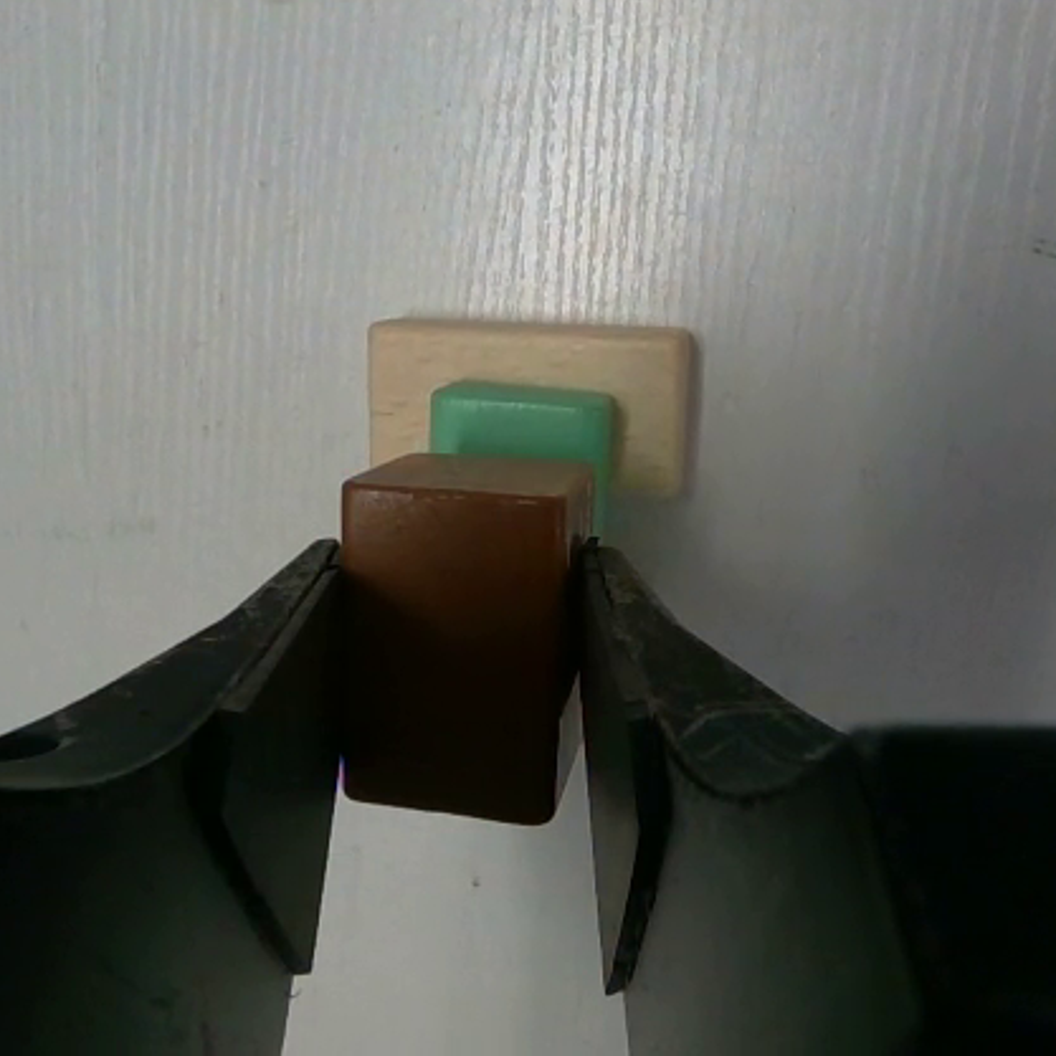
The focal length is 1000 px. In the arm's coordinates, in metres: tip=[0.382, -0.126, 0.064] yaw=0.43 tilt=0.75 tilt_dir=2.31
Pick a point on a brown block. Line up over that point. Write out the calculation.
Brown block: pixel (457, 543)
Going straight down, the gripper lands at: (466, 569)
Error right in the picture: about 0.004 m
Error up in the picture: about 0.009 m
Picture right, in the arm's axes = (cos(yaw), sin(yaw)) = (cos(0.43), sin(0.43)) = (0.909, 0.417)
Picture up, in the arm's axes = (-sin(yaw), cos(yaw)) = (-0.417, 0.909)
Move = error right * picture right + error up * picture up = 0.004 * (0.909, 0.417) + 0.009 * (-0.417, 0.909) = (0.000, 0.010) m
New position = tip + move = (0.382, -0.126) + (0.000, 0.010) = (0.382, -0.116) m
Distance to move = sqrt(0.000^2 + 0.010^2) = 0.010 m
Lined up before moving (within 0.02 m)? 0.010 < 0.02, so yes
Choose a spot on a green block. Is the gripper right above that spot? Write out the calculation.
Green block: pixel (479, 416)
Going straight down, the gripper lands at: (466, 569)
Error right in the picture: about -0.006 m
Error up in the picture: about 0.019 m
Picture right, in the arm's axes = (cos(yaw), sin(yaw)) = (cos(0.43), sin(0.43)) = (0.909, 0.417)
Picture up, in the arm's axes = (-sin(yaw), cos(yaw)) = (-0.417, 0.909)
Move = error right * picture right + error up * picture up = -0.006 * (0.909, 0.417) + 0.019 * (-0.417, 0.909) = (-0.013, 0.015) m
New position = tip + move = (0.382, -0.126) + (-0.013, 0.015) = (0.369, -0.111) m
Distance to move = sqrt((-0.013)^2 + 0.015^2) = 0.01985 m
Lined up (within 0.02 m)? 0.01985 < 0.02, so yes
